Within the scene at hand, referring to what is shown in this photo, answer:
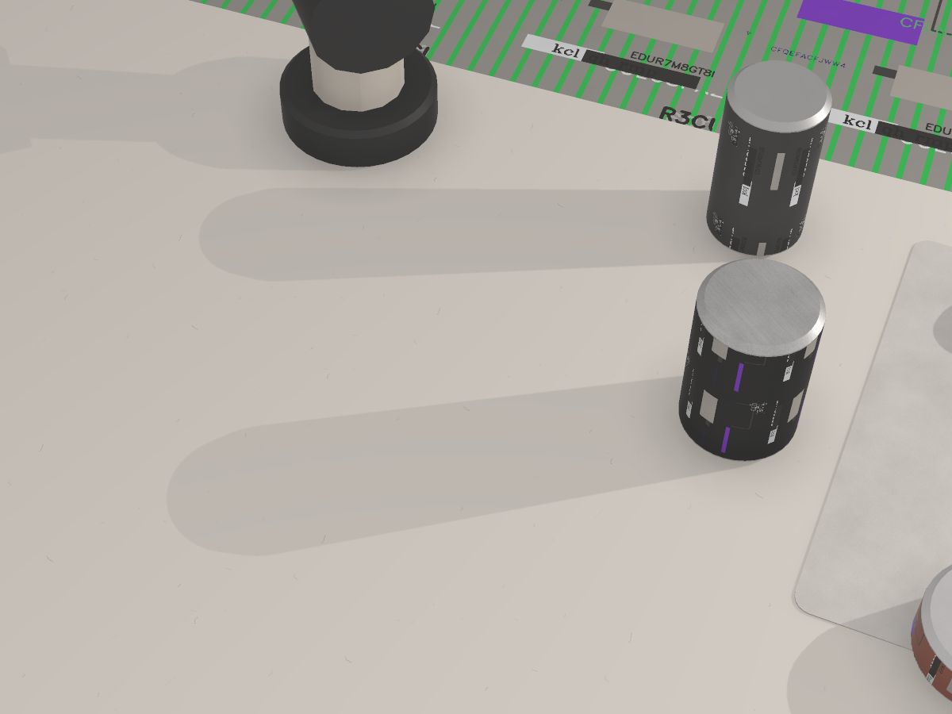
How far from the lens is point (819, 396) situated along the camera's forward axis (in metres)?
1.036

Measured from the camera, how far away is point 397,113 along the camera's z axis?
1147mm

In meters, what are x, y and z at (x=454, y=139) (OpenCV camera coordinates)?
(-0.015, -0.157, 1.181)

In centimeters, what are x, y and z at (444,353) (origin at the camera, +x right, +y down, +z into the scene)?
(-2.0, -0.2, 105.6)

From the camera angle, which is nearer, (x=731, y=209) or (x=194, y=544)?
(x=194, y=544)

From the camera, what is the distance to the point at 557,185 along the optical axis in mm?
1153

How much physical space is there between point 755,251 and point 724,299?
17.2 cm

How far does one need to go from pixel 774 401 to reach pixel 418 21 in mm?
351

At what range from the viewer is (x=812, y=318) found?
3.058ft

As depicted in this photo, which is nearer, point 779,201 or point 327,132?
point 779,201

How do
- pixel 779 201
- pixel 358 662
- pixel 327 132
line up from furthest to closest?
1. pixel 327 132
2. pixel 779 201
3. pixel 358 662

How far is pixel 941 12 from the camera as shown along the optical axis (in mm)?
2284

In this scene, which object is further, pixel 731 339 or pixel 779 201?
pixel 779 201

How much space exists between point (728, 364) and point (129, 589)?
36.6cm

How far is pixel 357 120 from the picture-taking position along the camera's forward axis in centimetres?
114.1

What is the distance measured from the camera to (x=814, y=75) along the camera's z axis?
1.044 meters

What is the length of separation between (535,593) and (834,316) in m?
0.290

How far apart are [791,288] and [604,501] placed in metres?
0.169

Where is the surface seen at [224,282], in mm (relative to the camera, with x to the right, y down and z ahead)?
(-168, -50, 1093)

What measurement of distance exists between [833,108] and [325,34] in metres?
1.236

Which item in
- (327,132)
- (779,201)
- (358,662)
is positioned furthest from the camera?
(327,132)

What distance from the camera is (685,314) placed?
3.537 feet

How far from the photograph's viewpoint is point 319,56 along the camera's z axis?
107.9cm
